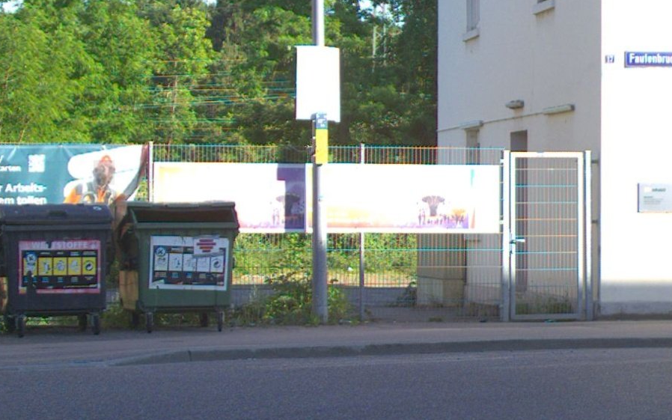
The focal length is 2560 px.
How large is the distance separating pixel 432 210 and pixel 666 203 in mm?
2918

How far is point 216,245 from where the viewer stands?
2863cm

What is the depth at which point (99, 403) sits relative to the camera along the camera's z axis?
60.4 ft

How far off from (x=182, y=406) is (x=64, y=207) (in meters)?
10.9

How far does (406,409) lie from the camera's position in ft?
61.8

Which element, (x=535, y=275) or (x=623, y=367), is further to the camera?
(x=535, y=275)

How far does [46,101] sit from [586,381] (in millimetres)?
32587

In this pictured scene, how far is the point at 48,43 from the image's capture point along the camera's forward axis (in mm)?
53374

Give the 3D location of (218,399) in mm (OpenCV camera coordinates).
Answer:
(-880, 1411, 19243)

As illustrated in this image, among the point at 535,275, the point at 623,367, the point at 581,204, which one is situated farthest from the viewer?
the point at 581,204

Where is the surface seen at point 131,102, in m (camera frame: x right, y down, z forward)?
(-5.11, -2.66, 64.45)

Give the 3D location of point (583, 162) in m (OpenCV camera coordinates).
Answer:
(3.00, -0.58, 31.00)

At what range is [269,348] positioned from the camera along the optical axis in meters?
24.6

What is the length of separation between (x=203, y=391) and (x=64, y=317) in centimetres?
847

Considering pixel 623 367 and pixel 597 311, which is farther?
pixel 597 311

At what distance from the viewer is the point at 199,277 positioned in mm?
28644

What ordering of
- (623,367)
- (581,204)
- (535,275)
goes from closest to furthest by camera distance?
1. (623,367)
2. (535,275)
3. (581,204)

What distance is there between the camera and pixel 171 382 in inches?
818

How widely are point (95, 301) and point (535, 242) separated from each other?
5702mm

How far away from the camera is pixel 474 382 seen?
71.1ft

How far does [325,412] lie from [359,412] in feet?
0.81

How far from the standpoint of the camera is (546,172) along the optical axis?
1428 inches
